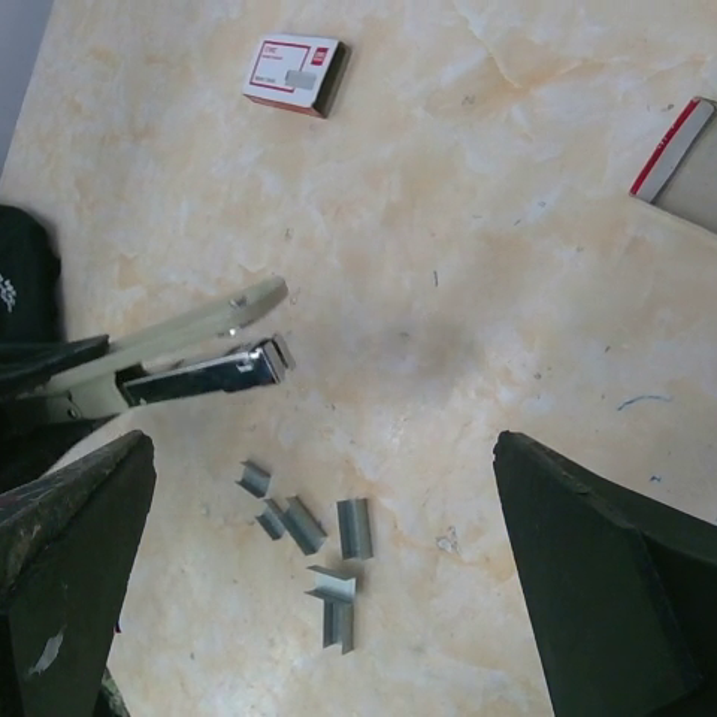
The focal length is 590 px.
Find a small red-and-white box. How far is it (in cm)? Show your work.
Location: (295, 75)
Opposite edges: (286, 108), (303, 37)
Apparent span = √((303 − 286)² + (108 − 37)²) = 73 px
True span ≈ 4.1 cm
Depth = focal length × true span / apparent span = 590 × 4.1 / 73 = 33.1 cm
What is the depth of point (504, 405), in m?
0.243
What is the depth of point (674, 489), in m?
0.200
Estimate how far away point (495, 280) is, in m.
0.251
